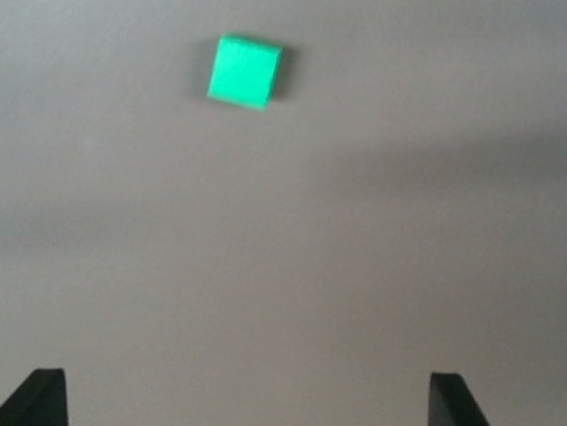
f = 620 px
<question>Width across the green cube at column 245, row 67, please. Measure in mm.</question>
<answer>36 millimetres</answer>
